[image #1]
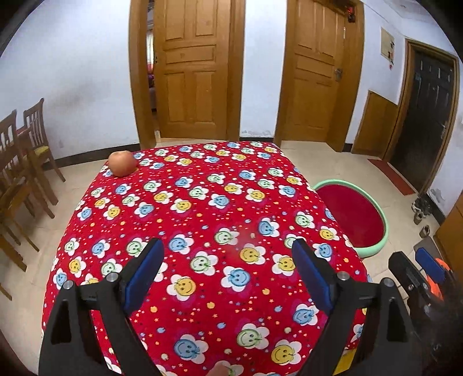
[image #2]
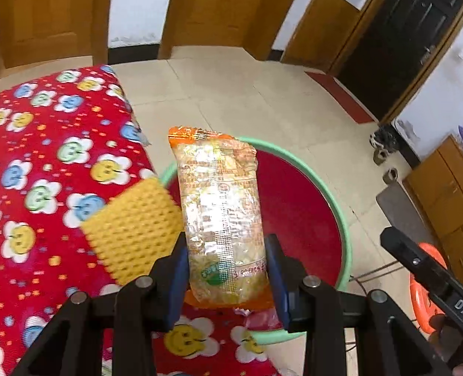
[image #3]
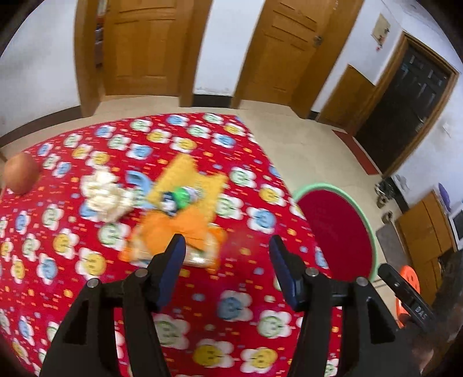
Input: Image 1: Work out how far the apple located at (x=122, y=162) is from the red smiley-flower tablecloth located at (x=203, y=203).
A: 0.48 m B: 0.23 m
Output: B
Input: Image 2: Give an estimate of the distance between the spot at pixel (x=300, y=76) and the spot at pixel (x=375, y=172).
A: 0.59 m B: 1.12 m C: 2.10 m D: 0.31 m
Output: B
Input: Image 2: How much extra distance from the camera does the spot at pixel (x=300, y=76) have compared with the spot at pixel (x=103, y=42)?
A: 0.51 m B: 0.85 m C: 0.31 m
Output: B
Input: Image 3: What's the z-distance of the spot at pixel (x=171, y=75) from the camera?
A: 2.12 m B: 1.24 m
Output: B
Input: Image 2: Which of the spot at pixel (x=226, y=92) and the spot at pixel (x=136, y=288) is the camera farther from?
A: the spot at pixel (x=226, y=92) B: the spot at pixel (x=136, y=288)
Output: A
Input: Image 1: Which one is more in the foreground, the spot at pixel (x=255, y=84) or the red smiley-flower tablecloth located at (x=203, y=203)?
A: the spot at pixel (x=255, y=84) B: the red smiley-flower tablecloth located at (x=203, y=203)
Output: B
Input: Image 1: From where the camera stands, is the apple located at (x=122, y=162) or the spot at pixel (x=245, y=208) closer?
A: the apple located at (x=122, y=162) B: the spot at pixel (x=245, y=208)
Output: B
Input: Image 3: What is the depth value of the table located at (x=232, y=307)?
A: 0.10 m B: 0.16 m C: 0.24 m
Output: B
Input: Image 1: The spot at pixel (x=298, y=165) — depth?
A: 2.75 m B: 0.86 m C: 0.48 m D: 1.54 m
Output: D
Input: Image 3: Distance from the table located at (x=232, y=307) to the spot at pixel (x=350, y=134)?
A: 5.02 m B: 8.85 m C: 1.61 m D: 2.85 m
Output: D
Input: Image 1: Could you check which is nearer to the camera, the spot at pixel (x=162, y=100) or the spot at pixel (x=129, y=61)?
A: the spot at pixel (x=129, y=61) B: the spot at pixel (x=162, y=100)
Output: A
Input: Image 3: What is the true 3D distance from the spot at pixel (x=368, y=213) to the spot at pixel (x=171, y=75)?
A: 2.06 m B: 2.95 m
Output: A
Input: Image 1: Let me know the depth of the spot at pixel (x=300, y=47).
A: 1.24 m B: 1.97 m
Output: A
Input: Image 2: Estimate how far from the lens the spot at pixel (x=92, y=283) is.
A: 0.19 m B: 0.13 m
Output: B
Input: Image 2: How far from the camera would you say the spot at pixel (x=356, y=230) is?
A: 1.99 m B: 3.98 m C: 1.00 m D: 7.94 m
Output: C
